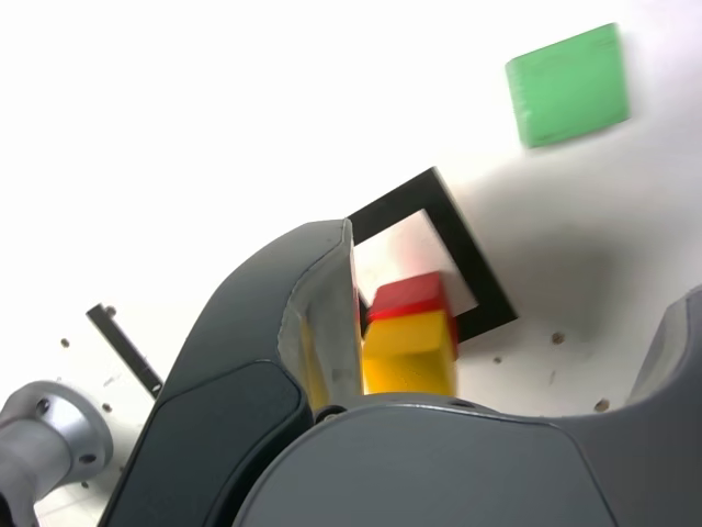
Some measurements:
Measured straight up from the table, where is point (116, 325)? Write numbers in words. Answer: Zero centimetres
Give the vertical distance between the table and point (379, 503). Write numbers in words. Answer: Twenty-one centimetres
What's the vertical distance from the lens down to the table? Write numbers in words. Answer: Twenty-five centimetres
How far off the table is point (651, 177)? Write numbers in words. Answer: Zero centimetres
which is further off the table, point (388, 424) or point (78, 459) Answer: Point (388, 424)
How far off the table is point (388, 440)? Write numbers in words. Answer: Twenty-one centimetres
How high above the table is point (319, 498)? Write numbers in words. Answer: Twenty-one centimetres
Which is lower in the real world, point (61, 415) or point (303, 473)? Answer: Point (61, 415)
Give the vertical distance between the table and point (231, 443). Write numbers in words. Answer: Twenty-one centimetres
